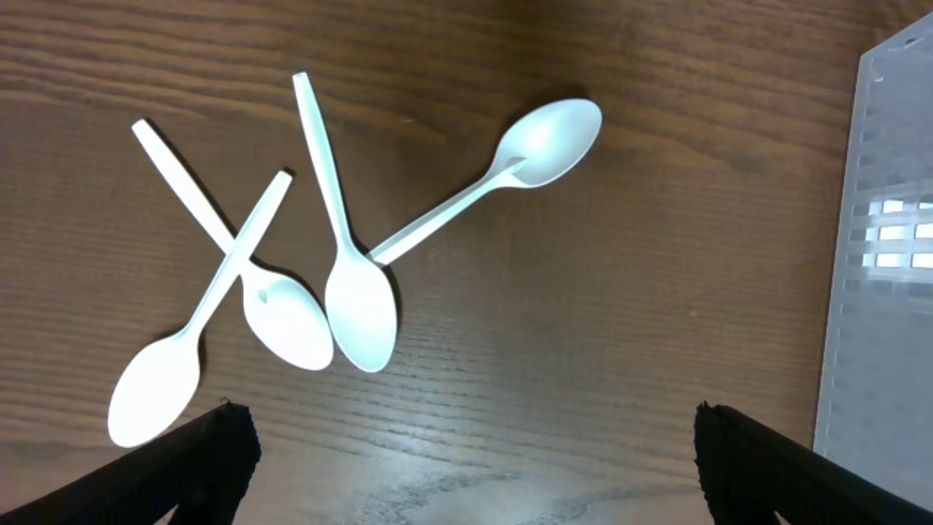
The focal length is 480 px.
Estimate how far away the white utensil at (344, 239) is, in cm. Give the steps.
Actual span ~ 16.9 cm
Edge pixels: (302, 73), (377, 371)
Span in pixels = sqrt((377 - 302)**2 + (371 - 73)**2) = 307 px
Depth = focal length * actual span / span in pixels = 480 * 16.9 / 307 = 26.4 cm
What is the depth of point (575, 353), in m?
0.267
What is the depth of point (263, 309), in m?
0.258
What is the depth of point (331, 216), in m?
0.261
